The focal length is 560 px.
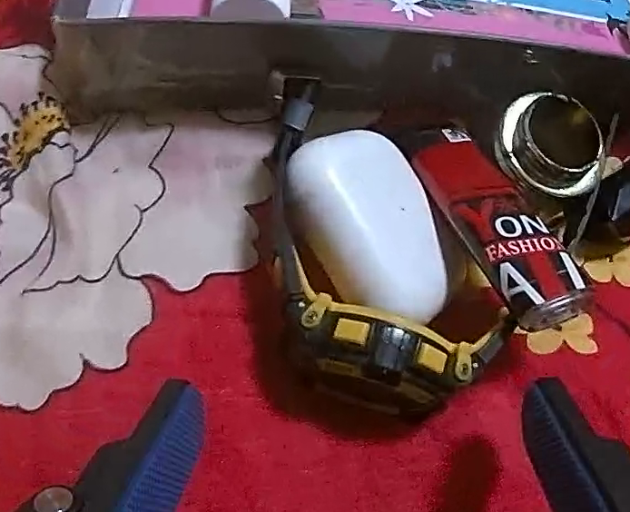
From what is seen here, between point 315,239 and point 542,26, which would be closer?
point 315,239

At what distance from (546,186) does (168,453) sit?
0.121 metres

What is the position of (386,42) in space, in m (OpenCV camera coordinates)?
(0.019, -0.060, 0.148)

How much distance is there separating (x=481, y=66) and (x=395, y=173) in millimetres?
44

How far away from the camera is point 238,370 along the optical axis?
0.138 m

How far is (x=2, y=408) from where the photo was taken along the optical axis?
0.123 m

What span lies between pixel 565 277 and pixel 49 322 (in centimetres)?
13.2

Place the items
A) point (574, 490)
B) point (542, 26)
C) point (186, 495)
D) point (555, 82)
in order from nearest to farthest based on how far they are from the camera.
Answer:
1. point (574, 490)
2. point (186, 495)
3. point (555, 82)
4. point (542, 26)

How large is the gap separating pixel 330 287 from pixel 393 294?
0.016 m

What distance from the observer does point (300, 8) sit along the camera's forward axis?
18.7 cm

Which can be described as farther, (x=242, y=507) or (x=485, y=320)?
(x=485, y=320)

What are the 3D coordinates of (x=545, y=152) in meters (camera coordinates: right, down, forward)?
(0.065, -0.029, 0.146)

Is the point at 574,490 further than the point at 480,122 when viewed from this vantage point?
No

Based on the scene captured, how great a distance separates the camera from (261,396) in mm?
135

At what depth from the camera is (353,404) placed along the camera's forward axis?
13.4cm

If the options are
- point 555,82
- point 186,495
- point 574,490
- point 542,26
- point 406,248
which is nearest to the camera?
point 574,490

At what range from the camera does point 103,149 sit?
16.1 centimetres

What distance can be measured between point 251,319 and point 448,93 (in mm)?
93

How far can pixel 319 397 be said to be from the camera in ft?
0.446

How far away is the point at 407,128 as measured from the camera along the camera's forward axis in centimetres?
17.5

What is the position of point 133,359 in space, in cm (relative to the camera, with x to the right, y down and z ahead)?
(-4.6, 2.6, 13.5)

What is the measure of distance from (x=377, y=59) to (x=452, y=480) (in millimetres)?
118

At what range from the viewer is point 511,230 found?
0.137 m
